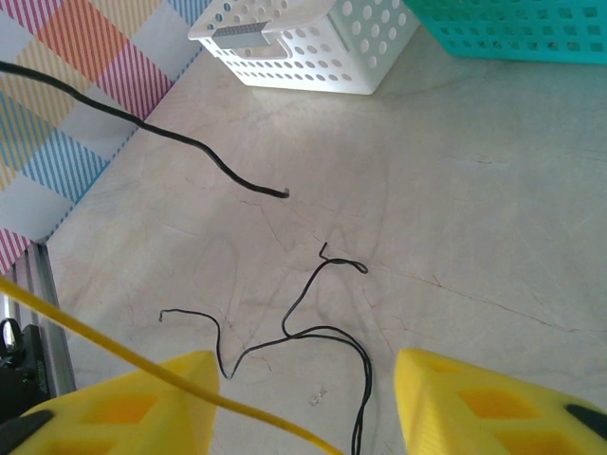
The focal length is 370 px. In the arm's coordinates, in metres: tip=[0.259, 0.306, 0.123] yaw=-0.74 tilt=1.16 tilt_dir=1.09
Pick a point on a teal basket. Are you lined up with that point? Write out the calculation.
Teal basket: pixel (538, 30)
Going straight down, the gripper lands at: (431, 426)
Gap right in the image ≈ 0.108 m
Gap up in the image ≈ 0.175 m
Image right, in the arm's axes = (cos(yaw), sin(yaw)) = (cos(-0.74), sin(-0.74)) = (0.738, -0.674)
Image up, in the arm's axes = (-sin(yaw), cos(yaw)) = (0.674, 0.738)
Move = gap right × image right + gap up × image up = 0.108 × (0.738, -0.674) + 0.175 × (0.674, 0.738) = (0.198, 0.056) m
Target = tip + move = (0.259, 0.306) + (0.198, 0.056) = (0.457, 0.362) m
Distance to move = √(0.198² + 0.056²) = 0.206 m
Lined up (within 0.02 m)? 0.206 ≥ 0.02, so no
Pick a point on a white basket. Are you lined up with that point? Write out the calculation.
White basket: pixel (315, 45)
Going straight down, the gripper lands at: (431, 426)
Gap right in the image ≈ -0.013 m
Gap up in the image ≈ 0.243 m
Image right, in the arm's axes = (cos(yaw), sin(yaw)) = (cos(-0.74), sin(-0.74)) = (0.738, -0.674)
Image up, in the arm's axes = (-sin(yaw), cos(yaw)) = (0.674, 0.738)
Move = gap right × image right + gap up × image up = -0.013 × (0.738, -0.674) + 0.243 × (0.674, 0.738) = (0.154, 0.188) m
Target = tip + move = (0.259, 0.306) + (0.154, 0.188) = (0.413, 0.494) m
Distance to move = √(0.154² + 0.188²) = 0.243 m
Lined up (within 0.02 m)? 0.243 ≥ 0.02, so no
